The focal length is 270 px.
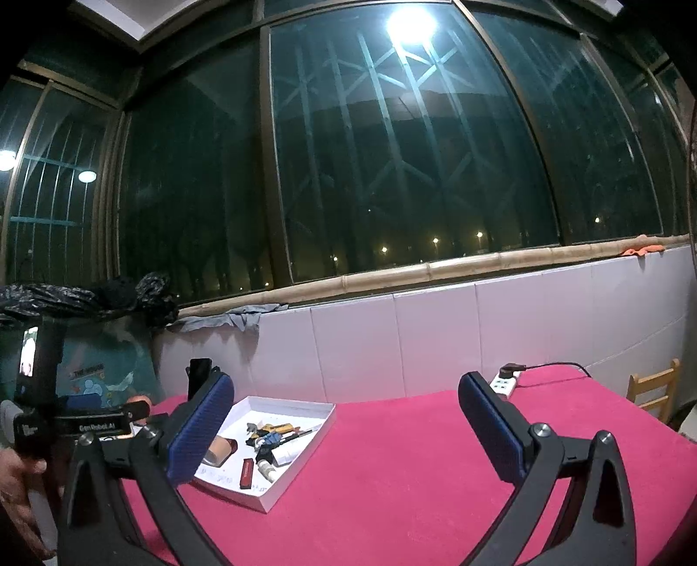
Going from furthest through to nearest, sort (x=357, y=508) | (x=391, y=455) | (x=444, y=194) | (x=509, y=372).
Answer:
(x=444, y=194), (x=509, y=372), (x=391, y=455), (x=357, y=508)

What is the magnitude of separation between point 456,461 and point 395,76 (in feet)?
3.890

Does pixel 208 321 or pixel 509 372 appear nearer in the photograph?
pixel 509 372

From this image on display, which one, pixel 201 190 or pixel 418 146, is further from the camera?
pixel 201 190

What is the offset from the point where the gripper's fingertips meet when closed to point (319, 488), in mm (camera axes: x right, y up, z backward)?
(-42, -266, -207)

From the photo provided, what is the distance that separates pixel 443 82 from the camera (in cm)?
74.0

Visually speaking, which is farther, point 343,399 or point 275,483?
point 343,399

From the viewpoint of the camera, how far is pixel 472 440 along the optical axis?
1.239 ft

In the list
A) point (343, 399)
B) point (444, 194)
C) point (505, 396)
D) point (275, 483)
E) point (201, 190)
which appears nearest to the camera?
point (275, 483)

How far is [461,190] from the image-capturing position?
2.527 feet

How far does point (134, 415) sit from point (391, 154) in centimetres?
91.9

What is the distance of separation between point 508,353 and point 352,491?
0.490 meters

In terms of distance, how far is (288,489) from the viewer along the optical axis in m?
0.338

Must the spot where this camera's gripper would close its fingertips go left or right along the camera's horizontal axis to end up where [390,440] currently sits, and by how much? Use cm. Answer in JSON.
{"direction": "right", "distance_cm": 8.2}

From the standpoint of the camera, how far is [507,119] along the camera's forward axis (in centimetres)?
70.0

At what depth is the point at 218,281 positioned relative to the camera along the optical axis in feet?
2.944

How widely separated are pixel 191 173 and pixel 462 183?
1039 mm

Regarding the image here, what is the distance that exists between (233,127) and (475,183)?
923 mm

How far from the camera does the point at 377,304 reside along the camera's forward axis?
617mm

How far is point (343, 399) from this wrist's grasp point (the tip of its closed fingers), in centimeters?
56.2

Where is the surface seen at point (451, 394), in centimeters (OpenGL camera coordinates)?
(25.1, -23.9, -57.4)

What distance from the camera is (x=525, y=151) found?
683 mm

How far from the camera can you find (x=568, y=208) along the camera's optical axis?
1.964 feet

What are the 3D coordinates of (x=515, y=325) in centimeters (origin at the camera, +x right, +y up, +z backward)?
(41.8, -7.8, -56.5)

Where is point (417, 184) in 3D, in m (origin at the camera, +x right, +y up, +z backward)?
(0.229, 0.352, -0.792)

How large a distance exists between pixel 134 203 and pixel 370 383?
132.6 cm

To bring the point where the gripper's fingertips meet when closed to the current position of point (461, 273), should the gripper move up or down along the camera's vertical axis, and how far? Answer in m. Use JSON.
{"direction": "up", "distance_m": 0.089}
